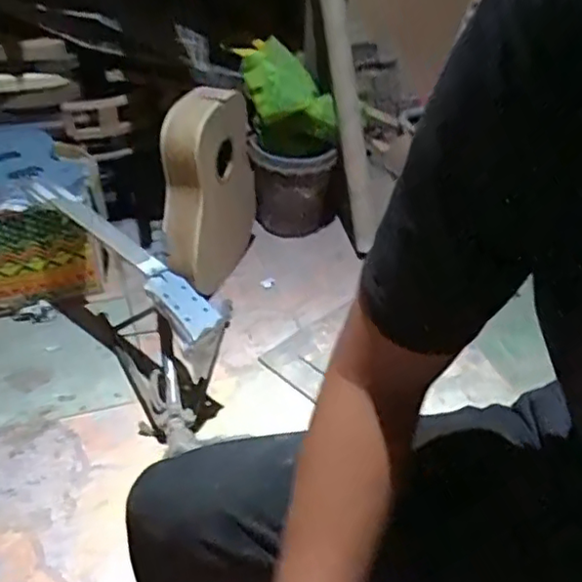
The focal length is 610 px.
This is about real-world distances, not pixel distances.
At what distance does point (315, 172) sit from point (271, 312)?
1.514ft

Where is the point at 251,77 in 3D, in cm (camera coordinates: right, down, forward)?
(-10.6, -57.2, 162.3)

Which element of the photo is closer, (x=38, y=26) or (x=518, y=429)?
(x=518, y=429)

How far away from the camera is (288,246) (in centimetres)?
182.3

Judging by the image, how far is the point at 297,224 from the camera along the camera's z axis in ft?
6.038

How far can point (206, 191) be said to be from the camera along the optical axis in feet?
4.730

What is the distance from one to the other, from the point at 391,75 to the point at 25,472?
1.568 metres

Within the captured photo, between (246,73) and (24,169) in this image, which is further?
(246,73)

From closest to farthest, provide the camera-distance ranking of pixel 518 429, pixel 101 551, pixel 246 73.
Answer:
1. pixel 518 429
2. pixel 101 551
3. pixel 246 73

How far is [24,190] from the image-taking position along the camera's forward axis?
1.314 m

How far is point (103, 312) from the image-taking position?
147.1 centimetres

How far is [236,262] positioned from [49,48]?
730 mm

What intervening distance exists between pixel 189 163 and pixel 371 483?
3.471ft

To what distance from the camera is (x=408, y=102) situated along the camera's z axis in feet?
6.410

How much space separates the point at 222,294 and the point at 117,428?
0.451 metres

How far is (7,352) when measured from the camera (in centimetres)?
137.7

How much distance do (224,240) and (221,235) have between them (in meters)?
0.026

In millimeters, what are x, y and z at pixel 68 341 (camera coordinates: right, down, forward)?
(-519, 118, 1415)

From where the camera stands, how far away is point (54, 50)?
1.556m

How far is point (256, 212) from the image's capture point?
5.761ft

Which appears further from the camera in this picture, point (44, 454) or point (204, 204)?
point (204, 204)

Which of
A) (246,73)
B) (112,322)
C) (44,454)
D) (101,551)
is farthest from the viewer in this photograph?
(246,73)

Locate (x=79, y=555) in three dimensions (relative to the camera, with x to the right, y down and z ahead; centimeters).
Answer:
(-35.8, 44.7, 102.4)
